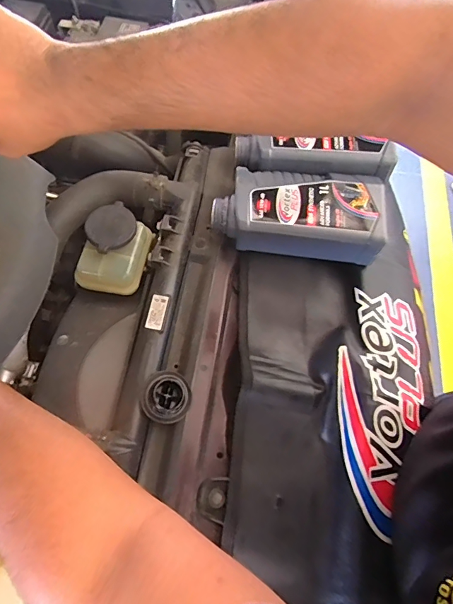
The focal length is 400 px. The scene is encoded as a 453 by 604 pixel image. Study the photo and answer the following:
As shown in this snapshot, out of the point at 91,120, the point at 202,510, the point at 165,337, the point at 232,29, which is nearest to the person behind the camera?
the point at 232,29

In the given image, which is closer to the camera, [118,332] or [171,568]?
[171,568]

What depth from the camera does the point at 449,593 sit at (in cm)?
25.0

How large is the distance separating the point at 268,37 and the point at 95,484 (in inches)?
12.36

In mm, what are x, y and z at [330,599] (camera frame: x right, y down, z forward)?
(98, 282, 401)

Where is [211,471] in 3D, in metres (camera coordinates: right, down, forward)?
(-0.017, 0.186, 0.452)

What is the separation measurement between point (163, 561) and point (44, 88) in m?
0.311

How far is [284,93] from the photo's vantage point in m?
0.247

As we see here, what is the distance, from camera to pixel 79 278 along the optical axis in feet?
1.708

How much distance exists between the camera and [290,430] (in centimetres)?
46.0

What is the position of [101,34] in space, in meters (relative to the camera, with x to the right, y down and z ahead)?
(-0.249, -0.533, 0.763)

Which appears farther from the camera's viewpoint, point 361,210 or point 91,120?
point 361,210

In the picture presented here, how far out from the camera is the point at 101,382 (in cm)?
48.6

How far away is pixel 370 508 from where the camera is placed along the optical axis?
430 mm

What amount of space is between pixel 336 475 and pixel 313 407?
75 mm

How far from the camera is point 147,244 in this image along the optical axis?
548 millimetres

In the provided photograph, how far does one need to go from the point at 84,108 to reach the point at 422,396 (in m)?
0.479

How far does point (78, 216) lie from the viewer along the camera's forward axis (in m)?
0.543

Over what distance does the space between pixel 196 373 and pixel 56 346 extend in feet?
0.586

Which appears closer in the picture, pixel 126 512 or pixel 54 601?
pixel 54 601

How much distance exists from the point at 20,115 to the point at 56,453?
0.801 feet

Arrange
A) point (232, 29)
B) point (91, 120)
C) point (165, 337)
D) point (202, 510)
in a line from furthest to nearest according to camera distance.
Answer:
1. point (165, 337)
2. point (202, 510)
3. point (91, 120)
4. point (232, 29)

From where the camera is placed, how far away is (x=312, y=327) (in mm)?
527
